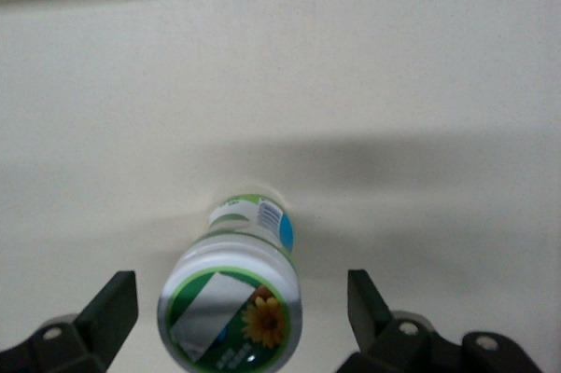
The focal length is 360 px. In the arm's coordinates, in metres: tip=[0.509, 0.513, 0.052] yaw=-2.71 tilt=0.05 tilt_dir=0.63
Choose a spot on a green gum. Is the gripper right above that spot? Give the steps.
Green gum: at (233, 303)
Going straight down, the gripper lands at: (244, 273)
Offset right in the image ≈ -0.001 m
Offset up in the image ≈ 0.000 m
Image right, in the arm's axes = (cos(yaw), sin(yaw)) = (cos(-2.71), sin(-2.71)) = (-0.908, -0.418)
Image up, in the arm's axes = (-sin(yaw), cos(yaw)) = (0.418, -0.908)
Move = offset right × image right + offset up × image up = -0.001 × (-0.908, -0.418) + 0.000 × (0.418, -0.908) = (0.001, 0.000) m
Goal = tip + move = (0.509, 0.513) + (0.001, 0.000) = (0.510, 0.513) m
Distance to move = √(0.001² + 0.000²) = 0.001 m
Lined up (within 0.02 m)? 0.001 < 0.02, so yes
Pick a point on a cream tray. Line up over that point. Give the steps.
Cream tray: at (338, 64)
Going straight down, the gripper lands at: (244, 273)
Offset right in the image ≈ 0.049 m
Offset up in the image ≈ 0.091 m
Image right, in the arm's axes = (cos(yaw), sin(yaw)) = (cos(-2.71), sin(-2.71)) = (-0.908, -0.418)
Image up, in the arm's axes = (-sin(yaw), cos(yaw)) = (0.418, -0.908)
Move = offset right × image right + offset up × image up = 0.049 × (-0.908, -0.418) + 0.091 × (0.418, -0.908) = (-0.006, -0.103) m
Goal = tip + move = (0.509, 0.513) + (-0.006, -0.103) = (0.503, 0.410) m
Distance to move = √((-0.006)² + (-0.103)²) = 0.103 m
Already lined up (within 0.02 m)? 0.103 ≥ 0.02, so no
